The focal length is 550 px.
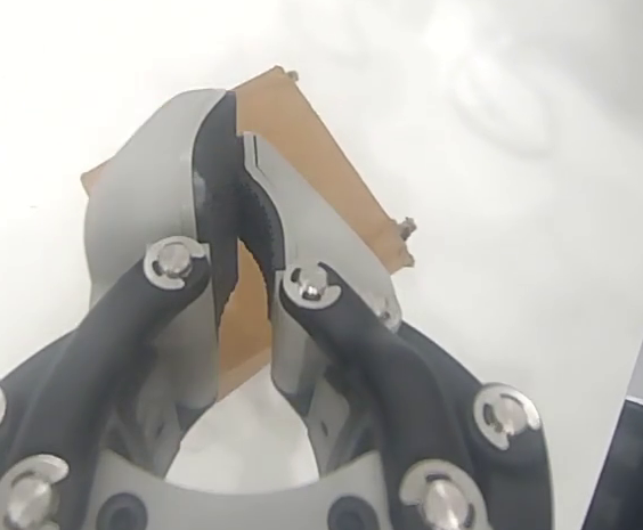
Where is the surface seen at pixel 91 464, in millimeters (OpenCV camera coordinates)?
(-27, 24, 67)

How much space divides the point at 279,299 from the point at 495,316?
0.637 ft

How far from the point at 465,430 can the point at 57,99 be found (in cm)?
25.5

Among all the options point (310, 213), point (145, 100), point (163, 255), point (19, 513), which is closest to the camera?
point (19, 513)

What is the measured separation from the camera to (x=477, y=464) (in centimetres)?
7.9

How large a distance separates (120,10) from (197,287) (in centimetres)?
24.2

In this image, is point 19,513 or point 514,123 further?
point 514,123

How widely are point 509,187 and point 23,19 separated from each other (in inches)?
10.63

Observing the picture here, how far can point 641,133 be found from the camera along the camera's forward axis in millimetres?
289

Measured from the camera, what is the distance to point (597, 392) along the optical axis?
0.268 meters

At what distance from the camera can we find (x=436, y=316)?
0.264 metres

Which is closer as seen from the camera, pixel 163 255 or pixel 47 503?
pixel 47 503

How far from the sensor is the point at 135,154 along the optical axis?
11.2 cm

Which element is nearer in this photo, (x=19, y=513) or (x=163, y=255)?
(x=19, y=513)

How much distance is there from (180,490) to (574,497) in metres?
0.238

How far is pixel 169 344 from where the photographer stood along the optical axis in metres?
0.089

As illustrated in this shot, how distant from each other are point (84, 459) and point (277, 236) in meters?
0.052

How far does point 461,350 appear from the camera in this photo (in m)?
0.263

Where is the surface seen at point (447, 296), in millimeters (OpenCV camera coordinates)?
(57, 13, 266)

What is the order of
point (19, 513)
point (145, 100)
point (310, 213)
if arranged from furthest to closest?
point (145, 100)
point (310, 213)
point (19, 513)

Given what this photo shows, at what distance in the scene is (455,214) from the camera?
0.272m

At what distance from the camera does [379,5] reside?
0.282 meters

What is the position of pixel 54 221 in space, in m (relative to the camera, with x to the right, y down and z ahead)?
(-0.128, -0.019, 0.249)
